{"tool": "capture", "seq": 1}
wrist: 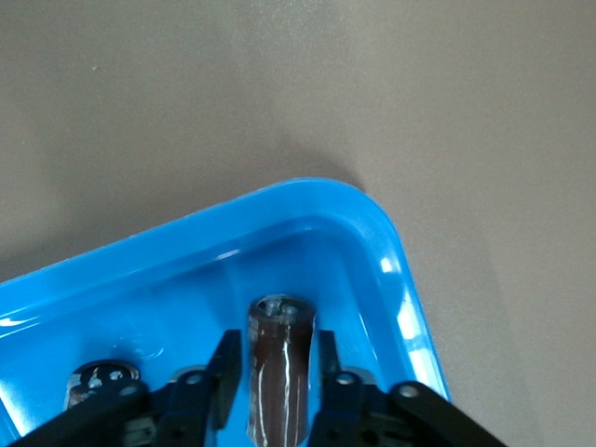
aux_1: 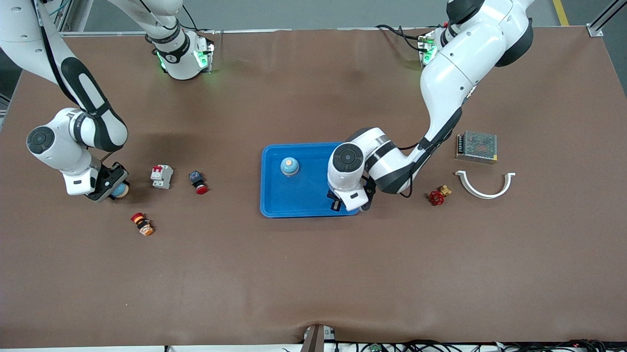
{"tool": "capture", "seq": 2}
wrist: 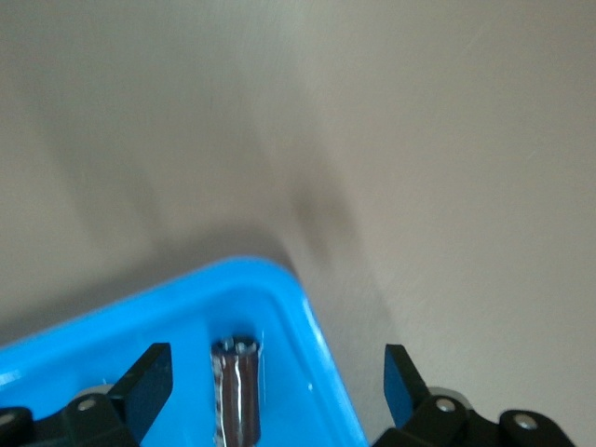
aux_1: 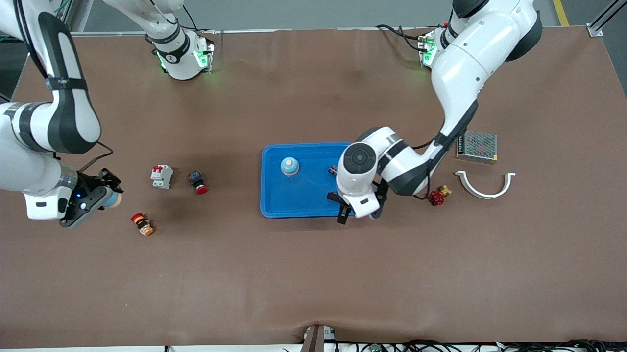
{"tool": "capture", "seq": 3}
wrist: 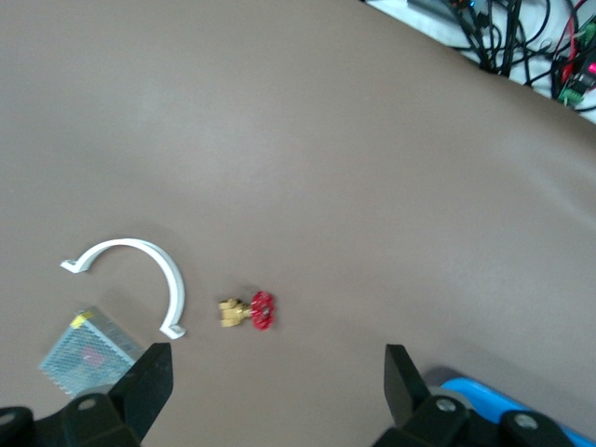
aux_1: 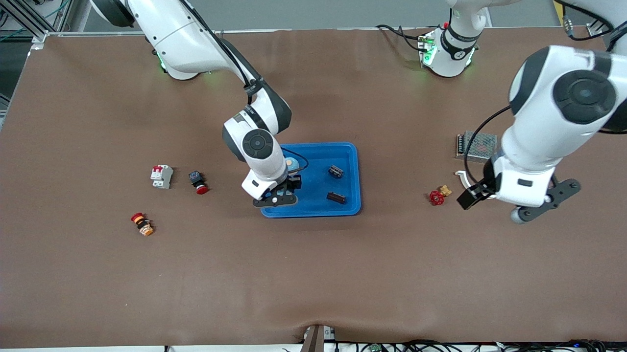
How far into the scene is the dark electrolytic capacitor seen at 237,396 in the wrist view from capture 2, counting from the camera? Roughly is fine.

21 cm

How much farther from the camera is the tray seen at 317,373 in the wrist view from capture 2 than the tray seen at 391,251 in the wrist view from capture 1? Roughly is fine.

7 cm

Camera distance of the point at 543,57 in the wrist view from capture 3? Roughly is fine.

48 cm

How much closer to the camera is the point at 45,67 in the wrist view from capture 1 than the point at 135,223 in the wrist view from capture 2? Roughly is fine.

6 cm

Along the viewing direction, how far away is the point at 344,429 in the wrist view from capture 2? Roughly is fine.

21 cm

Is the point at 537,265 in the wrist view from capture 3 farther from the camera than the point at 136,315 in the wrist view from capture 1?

Yes

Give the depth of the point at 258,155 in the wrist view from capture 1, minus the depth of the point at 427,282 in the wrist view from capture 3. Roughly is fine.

-34 cm

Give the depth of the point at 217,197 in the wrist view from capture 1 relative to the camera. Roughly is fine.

17 cm

